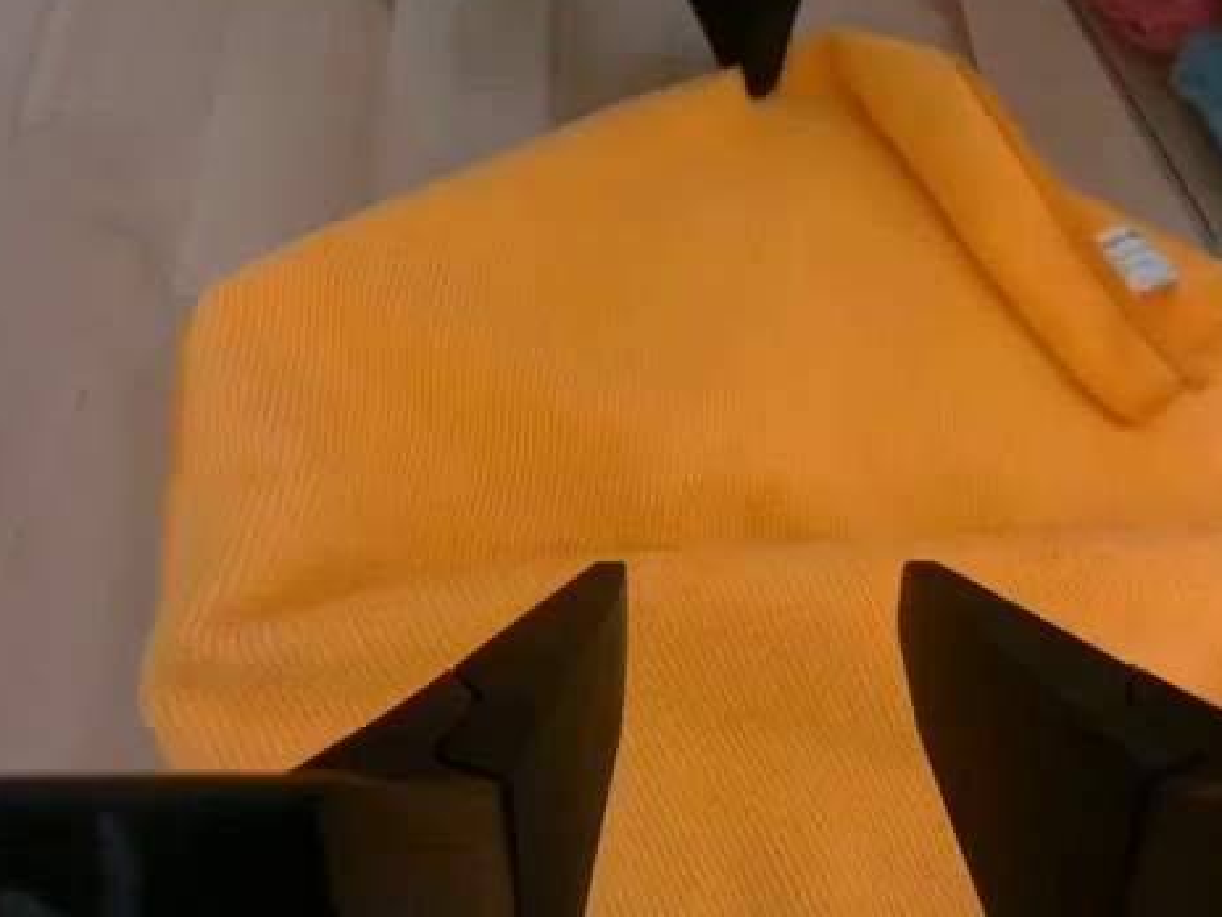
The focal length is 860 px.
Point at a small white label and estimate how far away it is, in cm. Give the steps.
Pixel: (1144, 270)
Edge pixels: (1113, 226), (1159, 288)
Size in the image = √((1159 - 1113)² + (288 - 226)²) = 77 px
True size ≈ 2.2 cm
Distance = focal length × true size / size in the image = 860 × 2.2 / 77 = 24.6 cm
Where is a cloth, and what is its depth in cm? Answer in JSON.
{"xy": [741, 349], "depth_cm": 22.2}
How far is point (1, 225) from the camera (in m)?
0.21
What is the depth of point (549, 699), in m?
0.07
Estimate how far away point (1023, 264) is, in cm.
23.6
